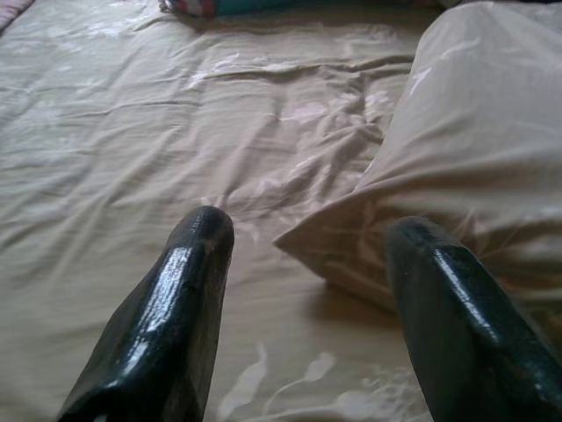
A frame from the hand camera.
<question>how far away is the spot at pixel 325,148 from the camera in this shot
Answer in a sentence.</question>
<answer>The depth is 19.8 inches.</answer>
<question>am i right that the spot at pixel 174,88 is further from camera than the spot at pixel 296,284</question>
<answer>yes</answer>
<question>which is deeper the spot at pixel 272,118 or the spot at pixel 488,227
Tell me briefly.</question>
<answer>Farther: the spot at pixel 272,118</answer>
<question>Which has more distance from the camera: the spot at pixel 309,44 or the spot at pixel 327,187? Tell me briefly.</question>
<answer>The spot at pixel 309,44.</answer>
